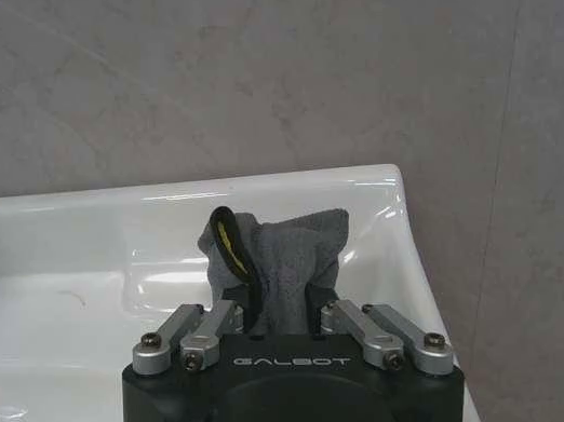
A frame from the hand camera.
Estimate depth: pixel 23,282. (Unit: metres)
Approx. 0.345 m
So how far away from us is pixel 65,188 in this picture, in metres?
Approx. 0.338 m
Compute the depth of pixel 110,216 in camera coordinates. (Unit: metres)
Approx. 0.322 m
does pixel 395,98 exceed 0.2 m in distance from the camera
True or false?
True
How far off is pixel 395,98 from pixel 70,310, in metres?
Approx. 0.289 m
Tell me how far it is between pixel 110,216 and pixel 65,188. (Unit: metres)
Approx. 0.054 m
